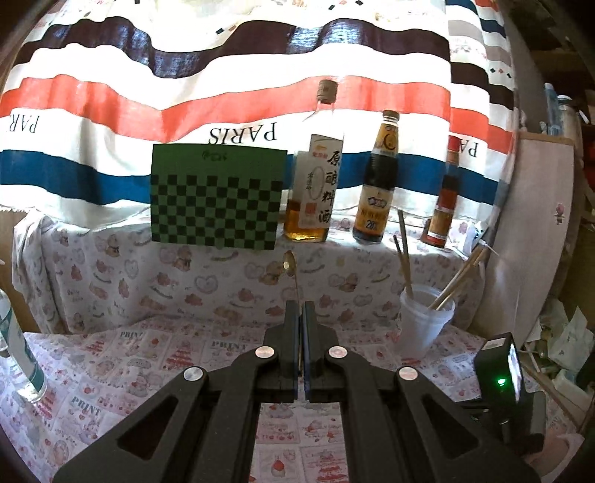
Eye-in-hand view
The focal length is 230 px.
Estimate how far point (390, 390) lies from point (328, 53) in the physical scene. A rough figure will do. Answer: 432 millimetres
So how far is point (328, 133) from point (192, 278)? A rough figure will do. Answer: 293 millimetres
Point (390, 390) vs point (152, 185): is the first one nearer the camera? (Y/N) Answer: Y
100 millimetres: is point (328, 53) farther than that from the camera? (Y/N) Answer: Y
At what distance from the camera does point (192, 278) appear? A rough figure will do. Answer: 316 millimetres
